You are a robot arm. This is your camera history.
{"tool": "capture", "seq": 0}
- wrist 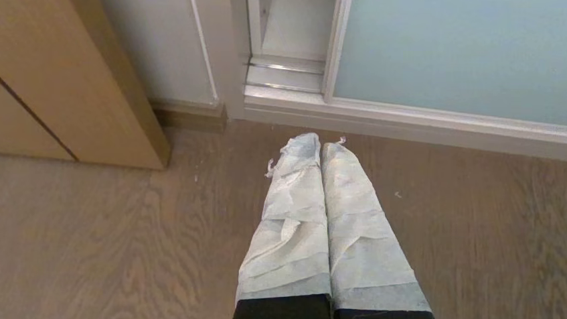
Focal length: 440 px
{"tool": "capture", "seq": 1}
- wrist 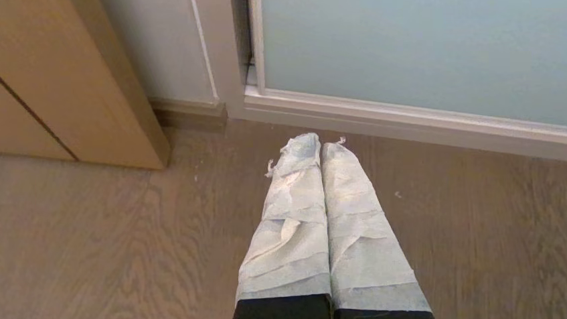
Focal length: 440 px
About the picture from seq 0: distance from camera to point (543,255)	74 centimetres
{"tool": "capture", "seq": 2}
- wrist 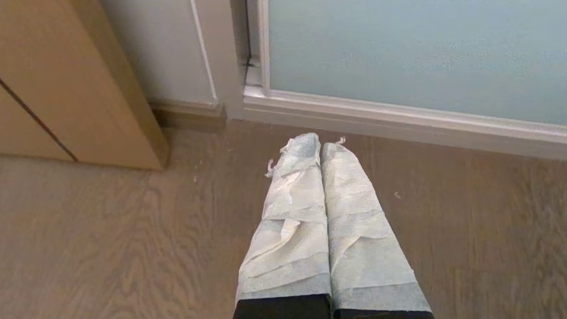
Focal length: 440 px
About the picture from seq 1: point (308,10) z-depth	59 centimetres
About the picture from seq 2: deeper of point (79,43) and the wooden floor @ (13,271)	The wooden floor @ (13,271)
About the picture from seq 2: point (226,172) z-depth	79 centimetres
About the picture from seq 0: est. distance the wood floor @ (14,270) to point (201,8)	53 centimetres
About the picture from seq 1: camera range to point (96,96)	56 centimetres
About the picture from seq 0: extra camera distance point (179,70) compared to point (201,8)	12 centimetres
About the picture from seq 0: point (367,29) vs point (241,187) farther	Point (241,187)
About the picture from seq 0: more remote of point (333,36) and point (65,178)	Point (65,178)
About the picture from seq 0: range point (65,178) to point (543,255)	85 centimetres
